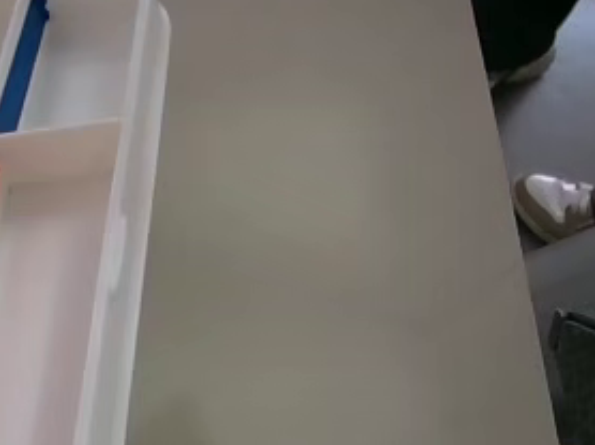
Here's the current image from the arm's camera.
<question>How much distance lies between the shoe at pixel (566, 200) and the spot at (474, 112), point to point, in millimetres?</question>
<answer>914 millimetres</answer>
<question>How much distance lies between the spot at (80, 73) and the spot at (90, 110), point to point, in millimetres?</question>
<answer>14 millimetres</answer>
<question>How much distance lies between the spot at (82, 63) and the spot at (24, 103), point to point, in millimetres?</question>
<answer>20 millimetres</answer>
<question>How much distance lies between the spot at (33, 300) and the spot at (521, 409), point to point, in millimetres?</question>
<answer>113 millimetres</answer>
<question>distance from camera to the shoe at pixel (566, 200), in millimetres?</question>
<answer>1124 millimetres</answer>
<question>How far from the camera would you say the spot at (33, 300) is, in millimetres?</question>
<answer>187 millimetres</answer>
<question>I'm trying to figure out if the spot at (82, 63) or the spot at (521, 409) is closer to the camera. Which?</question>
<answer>the spot at (521, 409)</answer>
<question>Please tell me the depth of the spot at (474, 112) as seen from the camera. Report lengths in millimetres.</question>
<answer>258 millimetres</answer>
